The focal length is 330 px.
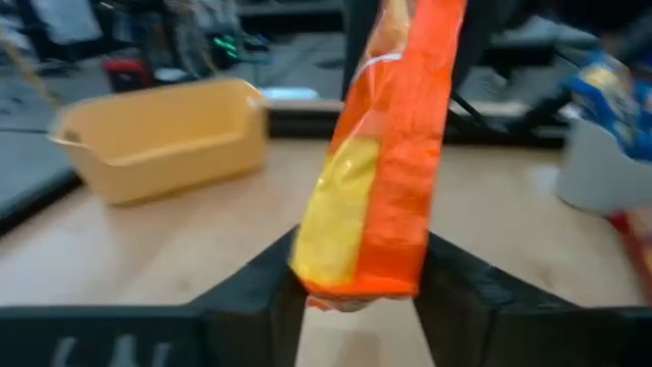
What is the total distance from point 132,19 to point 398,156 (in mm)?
4341

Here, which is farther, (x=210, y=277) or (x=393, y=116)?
(x=210, y=277)

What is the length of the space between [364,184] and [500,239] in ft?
0.80

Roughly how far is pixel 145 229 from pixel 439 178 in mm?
298

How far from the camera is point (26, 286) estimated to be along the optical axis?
24.8 cm

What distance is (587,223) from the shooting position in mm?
282

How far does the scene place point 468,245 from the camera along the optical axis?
0.27m

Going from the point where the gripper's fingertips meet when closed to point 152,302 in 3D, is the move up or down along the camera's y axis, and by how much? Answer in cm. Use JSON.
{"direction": "down", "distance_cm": 6.2}

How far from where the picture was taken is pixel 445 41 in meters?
0.08

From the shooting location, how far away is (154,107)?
406 millimetres

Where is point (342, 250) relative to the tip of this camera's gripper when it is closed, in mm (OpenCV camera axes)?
(-7, -5, -37)

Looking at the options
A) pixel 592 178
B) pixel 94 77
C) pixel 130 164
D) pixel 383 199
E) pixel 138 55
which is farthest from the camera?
pixel 94 77

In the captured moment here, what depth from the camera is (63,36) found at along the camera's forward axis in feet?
14.48

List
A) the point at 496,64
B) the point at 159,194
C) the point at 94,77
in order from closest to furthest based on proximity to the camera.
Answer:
the point at 159,194 < the point at 496,64 < the point at 94,77

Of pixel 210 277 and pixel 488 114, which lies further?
pixel 488 114

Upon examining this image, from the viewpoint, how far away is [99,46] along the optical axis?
453.4cm

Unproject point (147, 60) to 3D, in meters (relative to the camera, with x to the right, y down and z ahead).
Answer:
(-2.002, -1.389, 3.610)

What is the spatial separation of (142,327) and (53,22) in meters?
6.00

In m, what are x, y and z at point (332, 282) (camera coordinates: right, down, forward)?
(0.001, 0.021, 0.072)

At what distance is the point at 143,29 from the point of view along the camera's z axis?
11.680 feet

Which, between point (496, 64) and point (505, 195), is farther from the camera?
point (496, 64)

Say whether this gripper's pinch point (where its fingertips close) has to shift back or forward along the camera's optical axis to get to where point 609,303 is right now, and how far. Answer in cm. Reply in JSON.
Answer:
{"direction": "forward", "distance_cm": 10.4}

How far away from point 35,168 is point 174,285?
276.0 centimetres

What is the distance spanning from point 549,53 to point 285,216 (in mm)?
690

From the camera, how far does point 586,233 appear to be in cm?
27.1

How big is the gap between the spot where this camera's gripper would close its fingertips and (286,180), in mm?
263

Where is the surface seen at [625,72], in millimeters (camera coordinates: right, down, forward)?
(276, -106, 304)
